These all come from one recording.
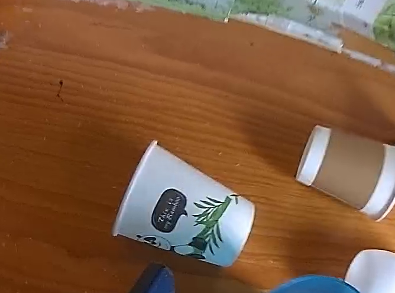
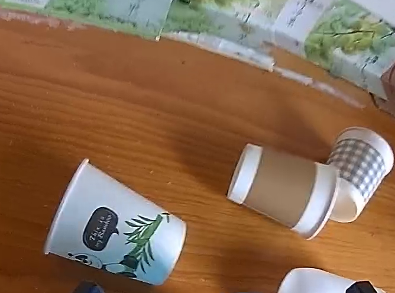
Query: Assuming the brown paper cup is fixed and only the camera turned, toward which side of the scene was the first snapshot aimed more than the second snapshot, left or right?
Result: Left
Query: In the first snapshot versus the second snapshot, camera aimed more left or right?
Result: Left
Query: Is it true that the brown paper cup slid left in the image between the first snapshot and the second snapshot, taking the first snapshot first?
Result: Yes
